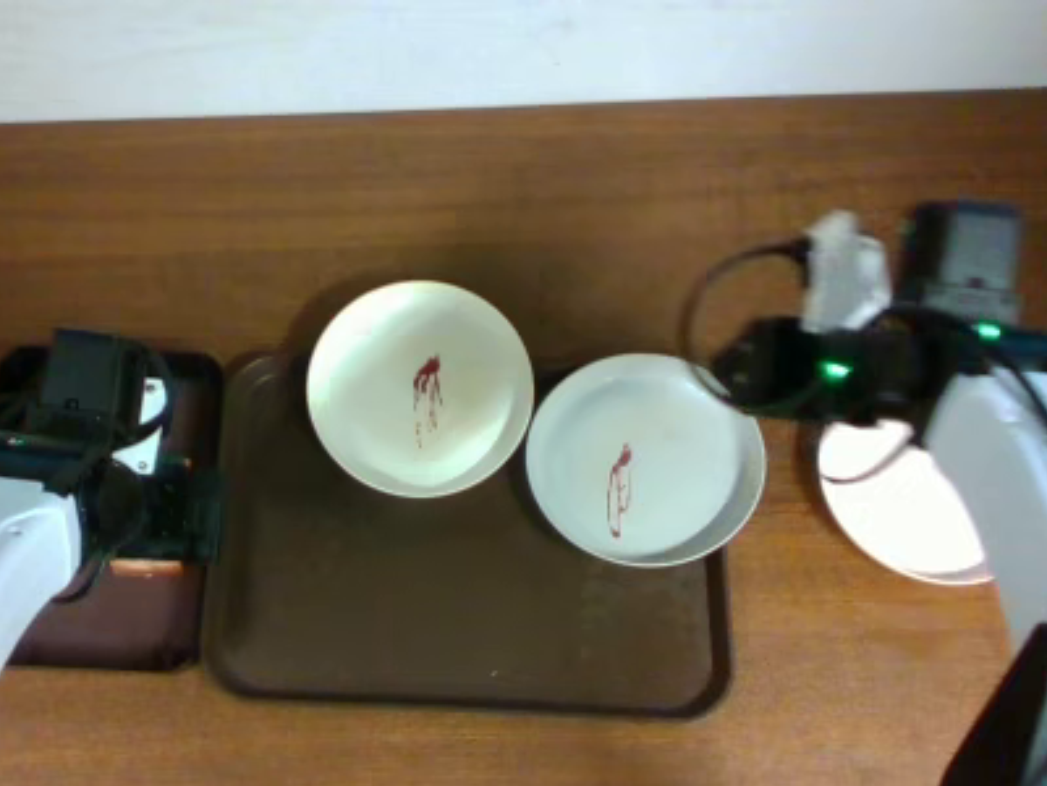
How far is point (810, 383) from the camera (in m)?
0.768
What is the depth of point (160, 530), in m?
0.802
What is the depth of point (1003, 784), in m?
0.468
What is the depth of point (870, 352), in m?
0.733
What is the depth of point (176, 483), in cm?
80.5
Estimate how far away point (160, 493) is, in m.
0.805
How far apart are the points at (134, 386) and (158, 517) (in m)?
0.117
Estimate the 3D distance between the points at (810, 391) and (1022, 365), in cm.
17.8
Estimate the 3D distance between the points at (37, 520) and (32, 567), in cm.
2.3
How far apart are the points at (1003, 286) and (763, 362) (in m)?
0.160
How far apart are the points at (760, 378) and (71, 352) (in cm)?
44.2
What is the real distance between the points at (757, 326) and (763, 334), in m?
0.009
